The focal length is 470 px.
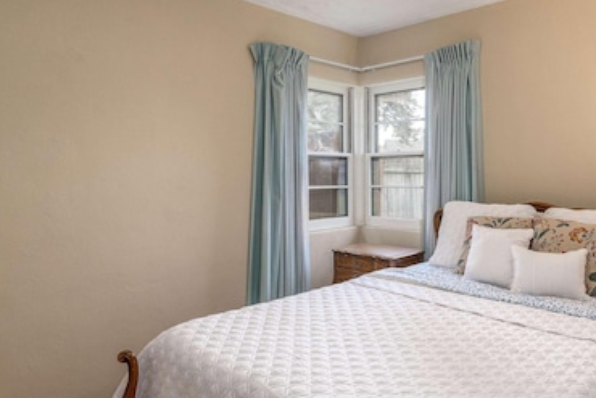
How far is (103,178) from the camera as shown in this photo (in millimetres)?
2808

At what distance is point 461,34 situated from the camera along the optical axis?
3.33 meters

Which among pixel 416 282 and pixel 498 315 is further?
pixel 416 282

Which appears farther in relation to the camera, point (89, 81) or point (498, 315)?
point (89, 81)

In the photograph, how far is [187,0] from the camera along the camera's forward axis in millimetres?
3057

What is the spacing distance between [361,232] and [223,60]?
191 cm

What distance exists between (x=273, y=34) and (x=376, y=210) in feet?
5.64

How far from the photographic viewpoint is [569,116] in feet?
9.17

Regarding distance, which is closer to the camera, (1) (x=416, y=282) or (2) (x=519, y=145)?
(1) (x=416, y=282)

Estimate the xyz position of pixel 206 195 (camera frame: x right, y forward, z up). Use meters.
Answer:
(-0.59, 3.23, 0.03)

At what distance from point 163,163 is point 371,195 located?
1863 millimetres

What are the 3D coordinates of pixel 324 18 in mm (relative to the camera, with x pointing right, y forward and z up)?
(219, 3628, 1433)

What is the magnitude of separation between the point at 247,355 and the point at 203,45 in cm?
218

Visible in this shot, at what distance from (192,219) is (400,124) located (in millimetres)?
1902

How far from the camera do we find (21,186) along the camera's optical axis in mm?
2557

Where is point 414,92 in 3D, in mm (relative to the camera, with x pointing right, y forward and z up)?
(997, 3818, 906)

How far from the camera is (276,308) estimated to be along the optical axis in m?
2.21

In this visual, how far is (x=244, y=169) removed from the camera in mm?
3394

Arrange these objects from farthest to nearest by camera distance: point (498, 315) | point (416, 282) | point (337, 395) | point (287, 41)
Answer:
point (287, 41), point (416, 282), point (498, 315), point (337, 395)

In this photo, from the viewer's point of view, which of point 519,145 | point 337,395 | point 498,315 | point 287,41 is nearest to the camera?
point 337,395

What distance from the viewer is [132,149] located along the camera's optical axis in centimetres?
291

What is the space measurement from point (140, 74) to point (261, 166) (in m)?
0.99

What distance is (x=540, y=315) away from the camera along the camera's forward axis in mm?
1931
